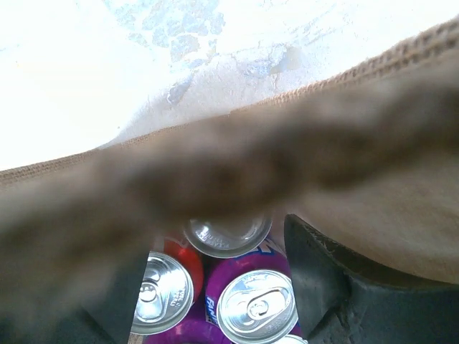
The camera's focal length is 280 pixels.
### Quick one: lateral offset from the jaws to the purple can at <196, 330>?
16 millimeters to the left

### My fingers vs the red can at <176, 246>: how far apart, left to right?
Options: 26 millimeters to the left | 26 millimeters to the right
26 millimeters to the left

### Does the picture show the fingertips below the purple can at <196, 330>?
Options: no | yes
no

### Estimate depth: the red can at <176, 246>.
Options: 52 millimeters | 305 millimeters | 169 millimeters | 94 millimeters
169 millimeters

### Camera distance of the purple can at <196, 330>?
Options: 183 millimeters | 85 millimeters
183 millimeters

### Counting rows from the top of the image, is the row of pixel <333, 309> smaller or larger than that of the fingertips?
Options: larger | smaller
larger

